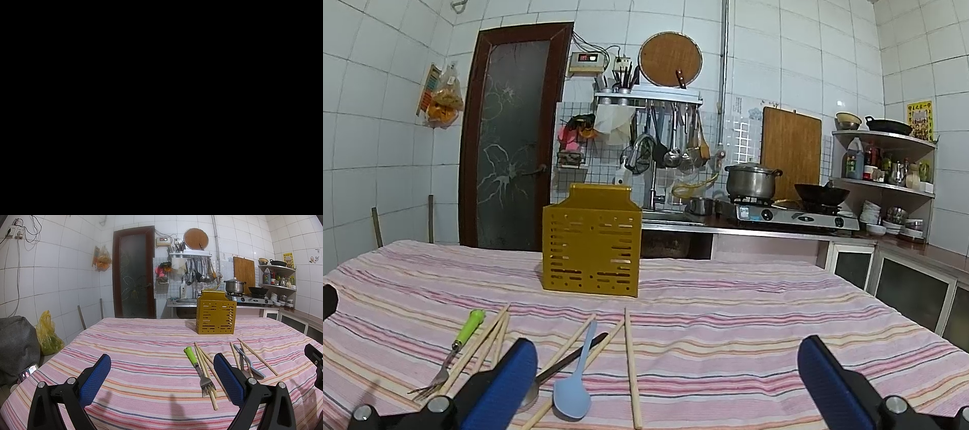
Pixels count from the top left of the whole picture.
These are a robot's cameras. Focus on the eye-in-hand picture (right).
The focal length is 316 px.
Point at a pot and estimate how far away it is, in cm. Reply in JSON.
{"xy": [751, 182], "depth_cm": 141.0}
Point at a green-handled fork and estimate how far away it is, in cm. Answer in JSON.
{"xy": [460, 345], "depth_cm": 27.0}
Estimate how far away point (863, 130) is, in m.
1.609
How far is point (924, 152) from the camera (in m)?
1.431
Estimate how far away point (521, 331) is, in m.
0.326
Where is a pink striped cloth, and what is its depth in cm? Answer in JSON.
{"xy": [768, 320], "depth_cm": 40.0}
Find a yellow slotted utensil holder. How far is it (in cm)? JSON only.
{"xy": [590, 245], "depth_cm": 45.9}
